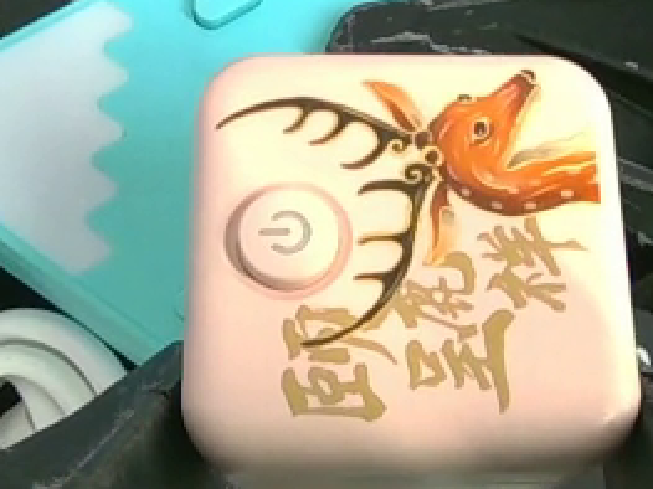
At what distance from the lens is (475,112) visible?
0.407 feet

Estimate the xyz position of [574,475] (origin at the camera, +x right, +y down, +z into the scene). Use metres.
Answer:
(0.031, 0.028, 0.116)

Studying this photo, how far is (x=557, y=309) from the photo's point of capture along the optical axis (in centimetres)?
11.6

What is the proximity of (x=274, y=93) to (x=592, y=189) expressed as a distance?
4.2cm

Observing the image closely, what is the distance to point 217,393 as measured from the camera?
116mm

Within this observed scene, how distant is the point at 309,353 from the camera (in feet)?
0.381

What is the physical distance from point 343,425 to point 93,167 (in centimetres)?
9.7

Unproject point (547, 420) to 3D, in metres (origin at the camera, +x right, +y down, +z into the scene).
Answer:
(0.026, 0.021, 0.112)

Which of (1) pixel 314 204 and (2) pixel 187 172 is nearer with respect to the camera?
(1) pixel 314 204

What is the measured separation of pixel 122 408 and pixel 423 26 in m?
0.107

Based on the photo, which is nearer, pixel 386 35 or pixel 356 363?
pixel 356 363

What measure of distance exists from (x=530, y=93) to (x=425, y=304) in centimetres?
3.2

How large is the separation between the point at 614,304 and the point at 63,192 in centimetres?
11.1

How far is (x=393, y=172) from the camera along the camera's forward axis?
12.2 cm

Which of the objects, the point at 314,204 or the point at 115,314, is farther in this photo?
the point at 115,314

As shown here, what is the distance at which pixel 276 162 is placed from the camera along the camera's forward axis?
0.123m

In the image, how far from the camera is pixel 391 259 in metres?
0.119

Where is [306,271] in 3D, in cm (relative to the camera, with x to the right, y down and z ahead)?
(-0.2, 0.3, 11.9)

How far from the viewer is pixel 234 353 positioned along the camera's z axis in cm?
11.7

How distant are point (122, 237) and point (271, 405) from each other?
8.4cm

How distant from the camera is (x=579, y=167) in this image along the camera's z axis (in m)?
0.121
